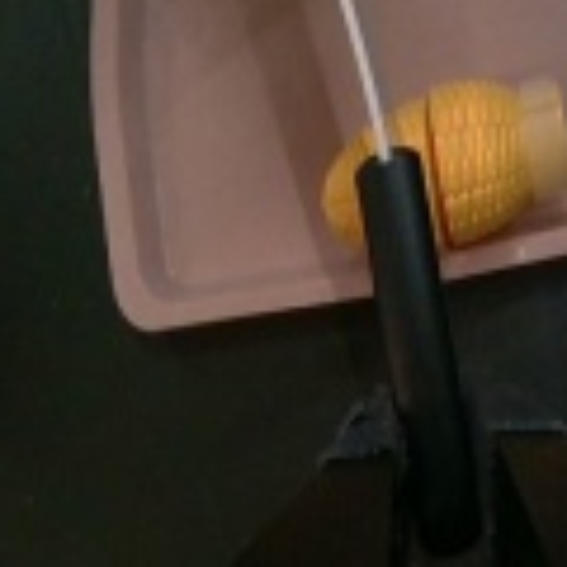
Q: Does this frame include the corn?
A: yes
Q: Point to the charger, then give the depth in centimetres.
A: charger not visible
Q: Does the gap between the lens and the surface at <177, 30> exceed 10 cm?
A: yes
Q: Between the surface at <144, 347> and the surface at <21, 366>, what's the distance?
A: 5.6 cm
